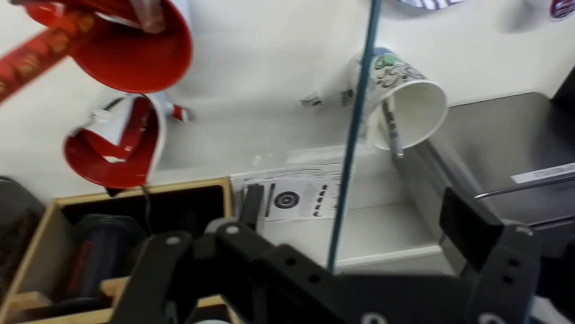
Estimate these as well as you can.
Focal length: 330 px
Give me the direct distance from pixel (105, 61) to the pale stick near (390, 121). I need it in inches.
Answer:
approx 11.3 in
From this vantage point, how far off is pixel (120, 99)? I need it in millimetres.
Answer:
Approximately 328 mm.
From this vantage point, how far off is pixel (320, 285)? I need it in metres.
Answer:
Approximately 0.081 m.
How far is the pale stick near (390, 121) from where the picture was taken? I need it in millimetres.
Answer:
372 mm, roughly.
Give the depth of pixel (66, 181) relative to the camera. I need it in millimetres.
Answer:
I'd estimate 463 mm.
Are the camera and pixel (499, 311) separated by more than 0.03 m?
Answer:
yes
